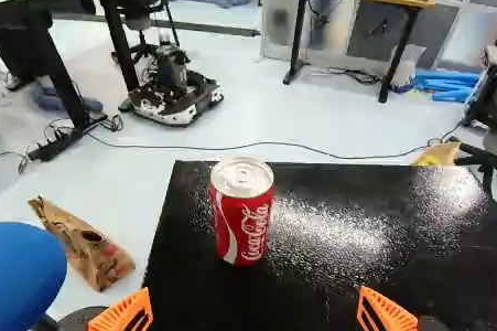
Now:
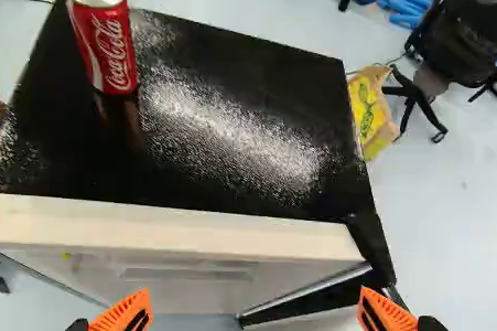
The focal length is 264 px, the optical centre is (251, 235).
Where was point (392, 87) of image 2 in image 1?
[461, 158]
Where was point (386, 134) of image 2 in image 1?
hidden
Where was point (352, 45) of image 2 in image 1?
[401, 128]
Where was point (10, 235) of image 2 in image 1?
out of view
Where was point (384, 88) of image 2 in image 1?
[455, 162]
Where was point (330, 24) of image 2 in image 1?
[376, 118]
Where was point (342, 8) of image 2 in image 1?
[382, 100]
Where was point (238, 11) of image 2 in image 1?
[289, 123]
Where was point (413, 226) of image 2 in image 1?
out of view
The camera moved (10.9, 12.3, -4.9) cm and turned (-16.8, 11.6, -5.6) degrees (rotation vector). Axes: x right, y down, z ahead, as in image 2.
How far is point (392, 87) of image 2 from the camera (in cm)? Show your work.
Match in image 1: (461, 158)
Lens distortion: small
With the camera's turn undone = (461, 158) rotated by (16.8, -11.6, 5.6) degrees = (413, 101)
Shift in x = 413 - 392 = 21 px
Pixels from centre = 413 - 251 = 162 px
Depth = (focal length · move right - pixels from centre · move ahead) / shift = (264 · 10.9 - 162 · (-4.9)) / 21 = (2877.6 - (-793.8)) / 21 = 3671.4 / 21 = 174.8 cm
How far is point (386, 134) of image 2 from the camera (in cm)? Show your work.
Match in image 1: hidden, so can't triangulate
Estimated depth ≈ 135.6 cm
